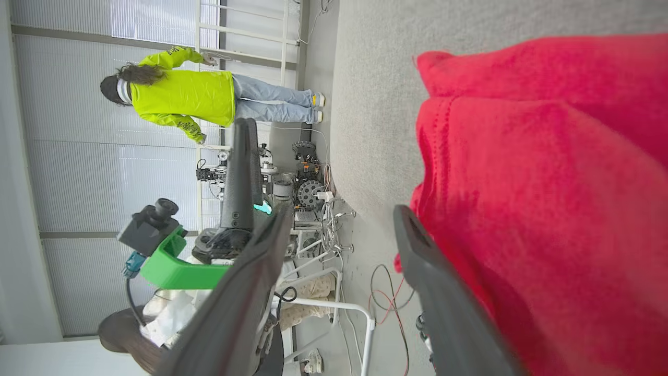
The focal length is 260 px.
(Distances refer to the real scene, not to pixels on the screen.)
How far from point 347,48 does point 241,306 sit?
341mm

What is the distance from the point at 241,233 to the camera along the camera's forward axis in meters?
0.210

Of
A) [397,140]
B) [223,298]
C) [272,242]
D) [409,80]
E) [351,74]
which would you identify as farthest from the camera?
[351,74]

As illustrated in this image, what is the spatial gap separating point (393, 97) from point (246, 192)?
5.83 inches

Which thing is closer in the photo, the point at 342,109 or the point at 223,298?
the point at 223,298

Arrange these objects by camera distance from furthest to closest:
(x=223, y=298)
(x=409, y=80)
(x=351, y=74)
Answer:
1. (x=351, y=74)
2. (x=409, y=80)
3. (x=223, y=298)

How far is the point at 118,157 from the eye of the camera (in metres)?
2.372

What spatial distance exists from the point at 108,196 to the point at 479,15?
3.266 metres

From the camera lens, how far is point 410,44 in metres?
0.193

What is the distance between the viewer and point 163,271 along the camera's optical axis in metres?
0.195

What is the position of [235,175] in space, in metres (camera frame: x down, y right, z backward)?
(-0.009, -0.079, -0.207)

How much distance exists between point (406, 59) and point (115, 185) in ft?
10.281

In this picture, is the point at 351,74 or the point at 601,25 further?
the point at 351,74

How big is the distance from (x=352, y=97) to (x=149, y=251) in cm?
26.9

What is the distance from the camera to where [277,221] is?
94 mm

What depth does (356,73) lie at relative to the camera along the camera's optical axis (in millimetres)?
304

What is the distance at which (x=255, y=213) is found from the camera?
219mm

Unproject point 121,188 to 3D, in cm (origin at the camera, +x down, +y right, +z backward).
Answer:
(2.5, -206.8, -245.5)

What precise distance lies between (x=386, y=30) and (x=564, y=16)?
6.26 inches

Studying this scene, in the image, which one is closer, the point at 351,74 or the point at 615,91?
the point at 615,91

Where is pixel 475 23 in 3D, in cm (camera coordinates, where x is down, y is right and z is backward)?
(-8.8, 7.7, -13.5)

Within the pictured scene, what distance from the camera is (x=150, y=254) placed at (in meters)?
0.217

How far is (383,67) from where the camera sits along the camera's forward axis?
0.237 metres
